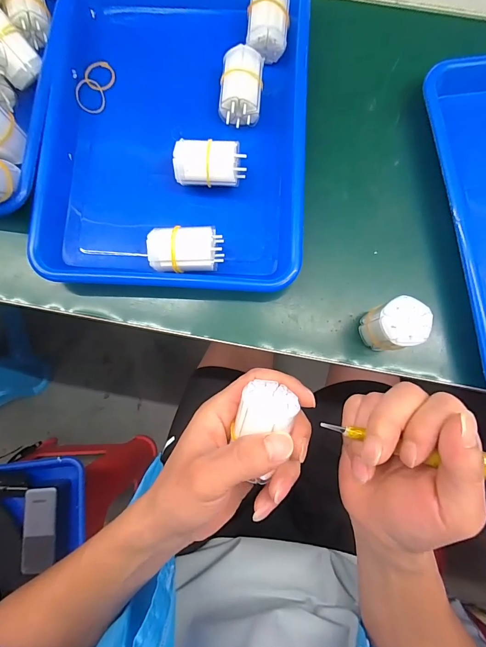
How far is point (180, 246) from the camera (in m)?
0.297
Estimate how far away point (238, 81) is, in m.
0.321
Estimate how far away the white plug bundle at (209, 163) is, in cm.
32.8
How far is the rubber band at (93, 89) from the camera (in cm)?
35.8
